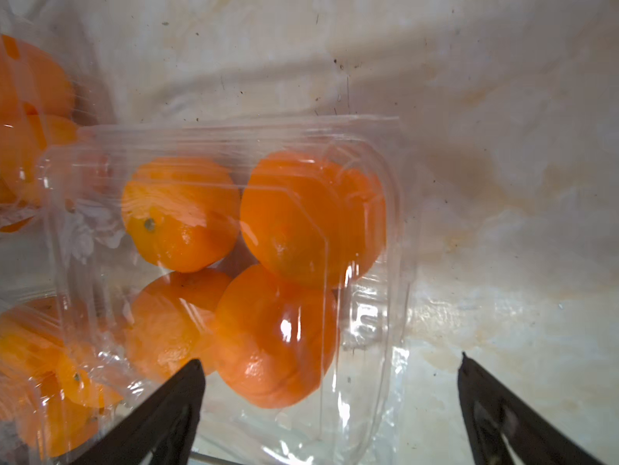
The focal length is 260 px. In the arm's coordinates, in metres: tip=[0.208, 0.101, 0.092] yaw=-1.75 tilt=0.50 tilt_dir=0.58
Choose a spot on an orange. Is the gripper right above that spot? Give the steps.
Orange: at (276, 318)
Where the gripper would land: (374, 294)
Offset right in the image ≈ -0.041 m
Offset up in the image ≈ 0.002 m
Image right, in the arm's axes = (cos(yaw), sin(yaw)) = (cos(-1.75), sin(-1.75)) = (-0.178, -0.984)
Image up, in the arm's axes = (-sin(yaw), cos(yaw)) = (0.984, -0.178)
Move = offset right × image right + offset up × image up = -0.041 × (-0.178, -0.984) + 0.002 × (0.984, -0.178) = (0.009, 0.040) m
New position = tip + move = (0.208, 0.101) + (0.009, 0.040) = (0.217, 0.141) m
Distance to move = √(0.009² + 0.040²) = 0.041 m
Lined up (within 0.02 m)? 0.041 ≥ 0.02, so no
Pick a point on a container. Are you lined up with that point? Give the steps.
Container: at (212, 250)
Where the gripper would land: (374, 294)
Offset right in the image ≈ -0.103 m
Offset up in the image ≈ 0.028 m
Image right, in the arm's axes = (cos(yaw), sin(yaw)) = (cos(-1.75), sin(-1.75)) = (-0.178, -0.984)
Image up, in the arm's axes = (-sin(yaw), cos(yaw)) = (0.984, -0.178)
Move = offset right × image right + offset up × image up = -0.103 × (-0.178, -0.984) + 0.028 × (0.984, -0.178) = (0.046, 0.096) m
New position = tip + move = (0.208, 0.101) + (0.046, 0.096) = (0.254, 0.197) m
Distance to move = √(0.046² + 0.096²) = 0.106 m
Lined up (within 0.02 m)? 0.106 ≥ 0.02, so no
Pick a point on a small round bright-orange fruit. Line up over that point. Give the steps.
Small round bright-orange fruit: at (181, 315)
Where the gripper would land: (374, 294)
Offset right in the image ≈ -0.118 m
Offset up in the image ≈ -0.011 m
Image right, in the arm's axes = (cos(yaw), sin(yaw)) = (cos(-1.75), sin(-1.75)) = (-0.178, -0.984)
Image up, in the arm's axes = (-sin(yaw), cos(yaw)) = (0.984, -0.178)
Move = offset right × image right + offset up × image up = -0.118 × (-0.178, -0.984) + (-0.011) × (0.984, -0.178) = (0.010, 0.118) m
New position = tip + move = (0.208, 0.101) + (0.010, 0.118) = (0.218, 0.219) m
Distance to move = √(0.010² + 0.118²) = 0.118 m
Lined up before moving (within 0.02 m)? 0.118 ≥ 0.02, so no
